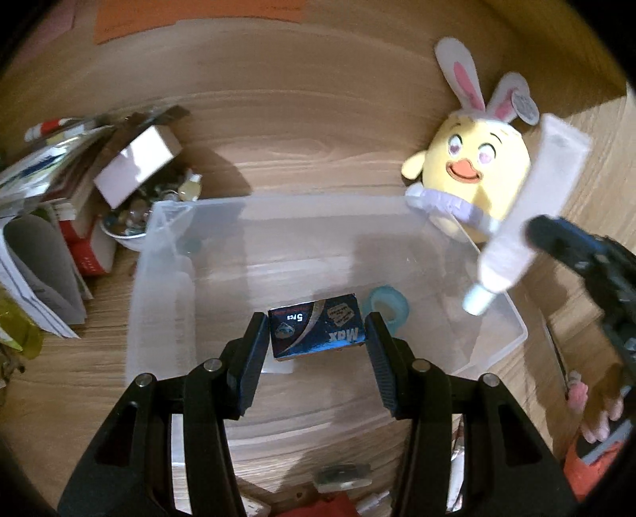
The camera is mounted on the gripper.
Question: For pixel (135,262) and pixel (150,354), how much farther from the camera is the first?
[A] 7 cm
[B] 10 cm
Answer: B

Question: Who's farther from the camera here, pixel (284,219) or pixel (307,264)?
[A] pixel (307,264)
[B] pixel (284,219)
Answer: A

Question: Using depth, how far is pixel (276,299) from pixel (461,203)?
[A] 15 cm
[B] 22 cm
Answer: B

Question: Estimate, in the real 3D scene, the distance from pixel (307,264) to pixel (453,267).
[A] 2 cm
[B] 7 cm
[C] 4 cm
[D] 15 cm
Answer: D

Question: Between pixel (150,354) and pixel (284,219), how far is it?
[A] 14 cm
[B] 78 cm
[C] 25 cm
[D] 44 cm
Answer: A

